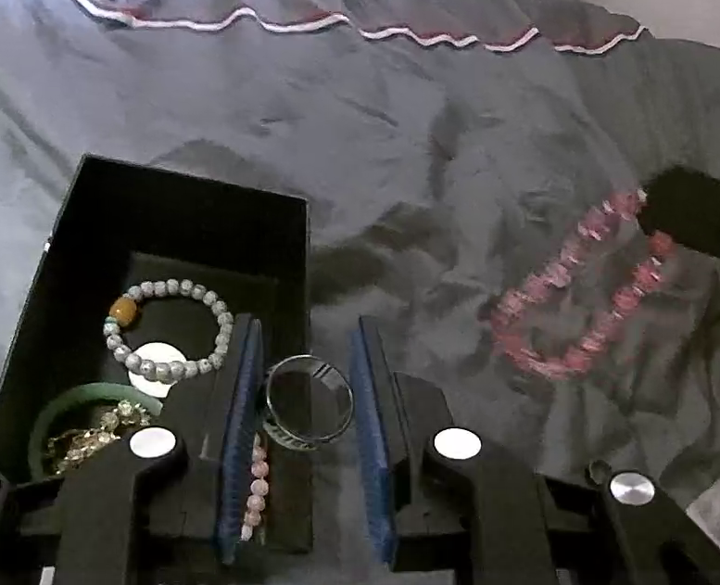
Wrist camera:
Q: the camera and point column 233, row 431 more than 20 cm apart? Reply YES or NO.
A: NO
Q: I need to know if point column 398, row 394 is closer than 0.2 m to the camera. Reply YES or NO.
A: YES
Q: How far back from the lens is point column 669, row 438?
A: 35.6 cm
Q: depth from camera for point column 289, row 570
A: 23.0 cm
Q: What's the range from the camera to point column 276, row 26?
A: 47.2 cm
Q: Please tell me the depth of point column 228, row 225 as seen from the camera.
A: 29.2 cm
